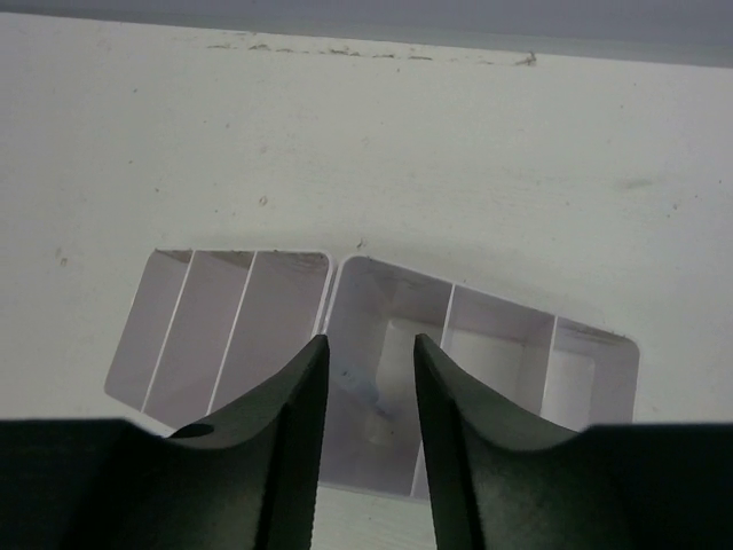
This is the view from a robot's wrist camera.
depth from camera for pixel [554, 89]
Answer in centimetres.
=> 34.7 centimetres.
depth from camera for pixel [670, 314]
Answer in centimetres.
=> 29.4 centimetres.
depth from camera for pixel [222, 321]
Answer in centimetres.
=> 25.6 centimetres.
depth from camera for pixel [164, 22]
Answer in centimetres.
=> 43.2 centimetres.
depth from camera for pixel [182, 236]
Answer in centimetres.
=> 36.3 centimetres.
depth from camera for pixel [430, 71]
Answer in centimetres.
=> 36.8 centimetres.
